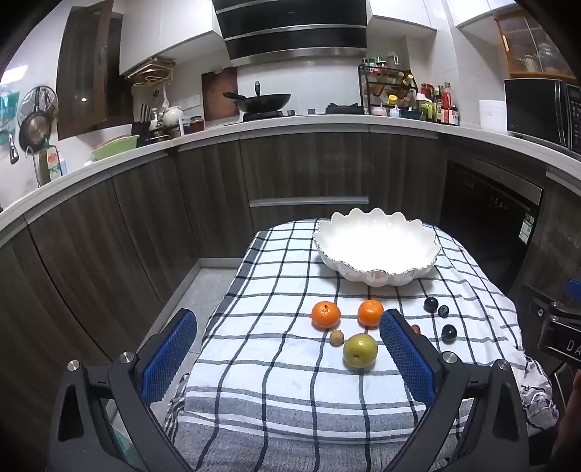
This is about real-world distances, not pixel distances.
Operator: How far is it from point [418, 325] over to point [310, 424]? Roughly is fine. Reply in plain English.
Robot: 22 cm
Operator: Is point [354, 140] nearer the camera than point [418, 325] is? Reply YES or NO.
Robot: NO
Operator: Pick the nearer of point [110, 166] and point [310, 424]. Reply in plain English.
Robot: It's point [310, 424].
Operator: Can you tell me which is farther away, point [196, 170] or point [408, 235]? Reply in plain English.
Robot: Point [196, 170], by depth.
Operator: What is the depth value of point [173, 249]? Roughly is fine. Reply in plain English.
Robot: About 106 cm from the camera.
